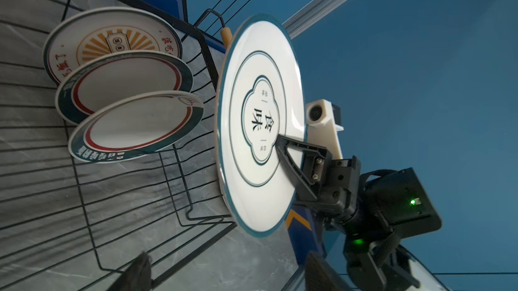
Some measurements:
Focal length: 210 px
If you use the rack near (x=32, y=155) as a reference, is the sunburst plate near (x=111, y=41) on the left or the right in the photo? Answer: right
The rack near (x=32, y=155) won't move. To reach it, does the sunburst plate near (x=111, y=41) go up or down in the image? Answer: down
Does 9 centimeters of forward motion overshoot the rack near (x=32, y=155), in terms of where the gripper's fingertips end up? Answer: no
